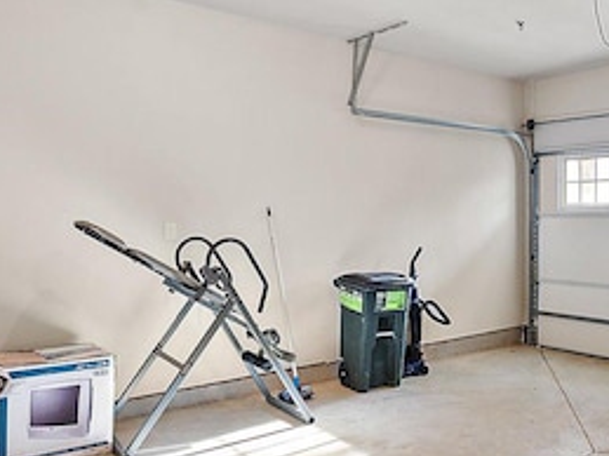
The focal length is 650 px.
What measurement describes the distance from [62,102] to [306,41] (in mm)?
1880

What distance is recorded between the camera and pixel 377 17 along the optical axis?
4.80 m

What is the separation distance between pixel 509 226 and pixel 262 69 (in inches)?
123

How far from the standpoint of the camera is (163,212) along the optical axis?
4.73m

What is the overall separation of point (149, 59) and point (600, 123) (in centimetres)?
400

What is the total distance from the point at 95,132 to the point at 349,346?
233cm

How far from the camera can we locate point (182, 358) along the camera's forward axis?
15.8 feet

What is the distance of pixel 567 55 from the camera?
554cm

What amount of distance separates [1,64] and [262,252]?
2.01 meters

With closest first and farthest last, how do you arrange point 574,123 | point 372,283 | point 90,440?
1. point 90,440
2. point 372,283
3. point 574,123

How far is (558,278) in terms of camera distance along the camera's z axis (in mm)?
6270

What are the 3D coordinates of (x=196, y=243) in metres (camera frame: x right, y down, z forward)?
(-0.70, 0.11, 4.82)

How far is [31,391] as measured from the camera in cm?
377

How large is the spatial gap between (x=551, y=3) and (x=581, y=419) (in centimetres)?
284

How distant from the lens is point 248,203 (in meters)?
5.03

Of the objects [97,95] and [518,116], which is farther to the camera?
[518,116]

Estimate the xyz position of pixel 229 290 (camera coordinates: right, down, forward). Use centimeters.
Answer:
(-40, 37, 399)

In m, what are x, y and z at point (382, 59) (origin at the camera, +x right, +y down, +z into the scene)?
(0.72, -1.47, 5.67)

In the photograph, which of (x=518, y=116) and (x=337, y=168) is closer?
(x=337, y=168)

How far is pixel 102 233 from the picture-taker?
3766 millimetres

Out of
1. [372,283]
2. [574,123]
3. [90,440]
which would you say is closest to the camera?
[90,440]

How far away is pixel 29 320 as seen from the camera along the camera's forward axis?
4306 mm

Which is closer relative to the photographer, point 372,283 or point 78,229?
point 78,229
